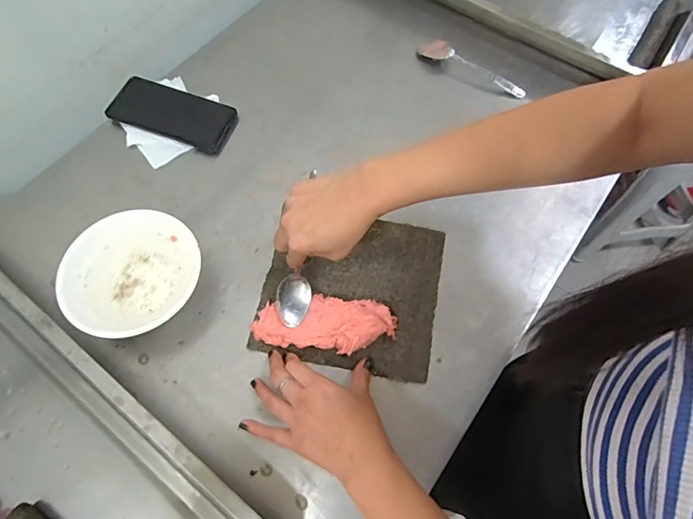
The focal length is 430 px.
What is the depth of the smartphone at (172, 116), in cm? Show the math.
Opposite edges: (117, 93), (231, 135)
True span across the view ≈ 16.9 cm
Apparent span = √((231 − 117)² + (135 − 93)²) = 121 px
Distance = focal length × true span / apparent span = 430 × 16.9 / 121 = 60.1 cm
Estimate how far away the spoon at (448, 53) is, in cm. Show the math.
Opposite edges: (417, 48), (526, 92)
True span across the view ≈ 17.6 cm
Apparent span = √((526 − 417)² + (92 − 48)²) = 118 px
Distance = focal length × true span / apparent span = 430 × 17.6 / 118 = 64.1 cm
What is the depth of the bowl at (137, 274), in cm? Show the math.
Opposite edges: (55, 275), (199, 275)
True span across the view ≈ 16.2 cm
Apparent span = 199 − 55 = 144 px
Distance = focal length × true span / apparent span = 430 × 16.2 / 144 = 48.4 cm
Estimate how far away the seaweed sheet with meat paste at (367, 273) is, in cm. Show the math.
Opposite edges: (257, 305), (437, 305)
True span across the view ≈ 20.6 cm
Apparent span = 437 − 257 = 180 px
Distance = focal length × true span / apparent span = 430 × 20.6 / 180 = 49.2 cm
